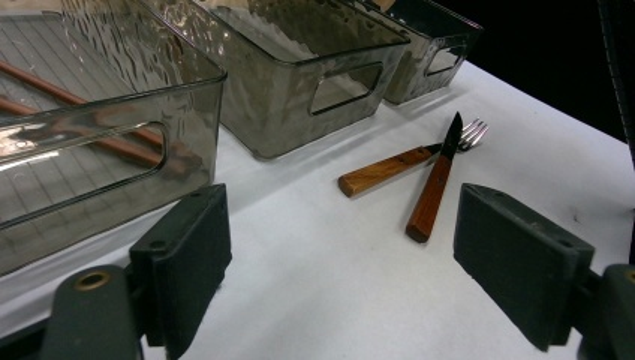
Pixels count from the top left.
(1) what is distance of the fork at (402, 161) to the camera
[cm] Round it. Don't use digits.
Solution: twenty-six centimetres
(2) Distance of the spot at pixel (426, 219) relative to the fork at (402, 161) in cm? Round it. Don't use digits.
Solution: six centimetres
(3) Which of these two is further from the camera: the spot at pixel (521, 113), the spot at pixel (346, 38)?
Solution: the spot at pixel (521, 113)
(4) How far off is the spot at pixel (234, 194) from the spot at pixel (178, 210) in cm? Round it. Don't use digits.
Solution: thirteen centimetres
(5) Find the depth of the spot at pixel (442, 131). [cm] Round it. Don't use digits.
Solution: thirty-four centimetres
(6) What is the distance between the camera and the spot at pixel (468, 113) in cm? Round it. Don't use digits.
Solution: thirty-nine centimetres
